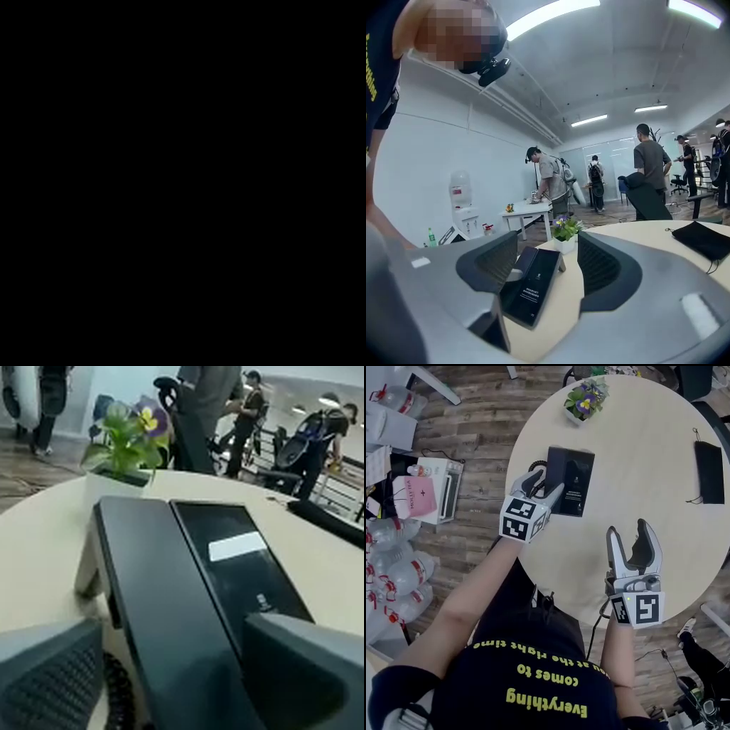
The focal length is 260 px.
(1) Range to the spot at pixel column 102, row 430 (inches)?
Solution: 10.0
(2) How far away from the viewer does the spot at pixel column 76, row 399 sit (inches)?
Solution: 141.9
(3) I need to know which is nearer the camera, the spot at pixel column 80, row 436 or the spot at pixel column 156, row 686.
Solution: spot at pixel column 156, row 686
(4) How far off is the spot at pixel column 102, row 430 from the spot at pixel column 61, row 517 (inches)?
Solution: 4.8
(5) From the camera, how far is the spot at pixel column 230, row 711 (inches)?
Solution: 4.0
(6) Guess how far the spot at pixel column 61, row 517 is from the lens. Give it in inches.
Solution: 12.1
